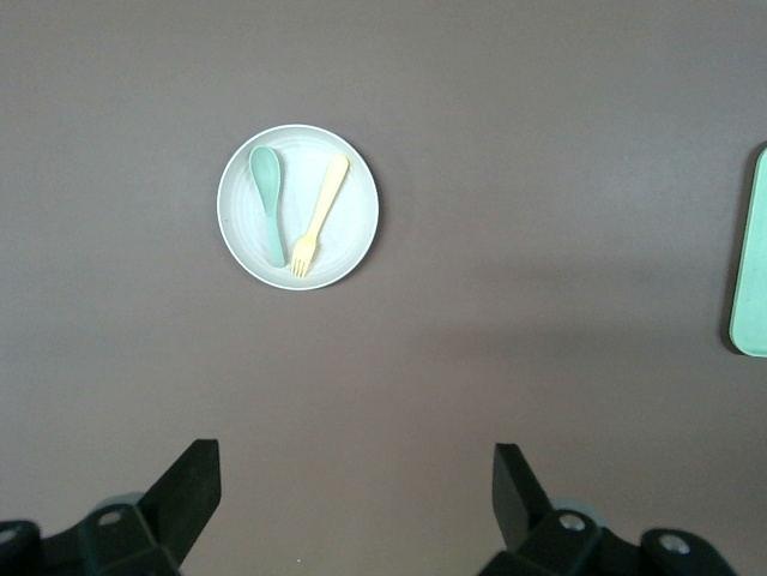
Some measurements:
need distance the plate at <305, 149> to the spoon at <265, 162> -> about 0.051 metres
Looking at the picture, what's the actual width of the plate at <305, 149>? -> about 0.200 metres
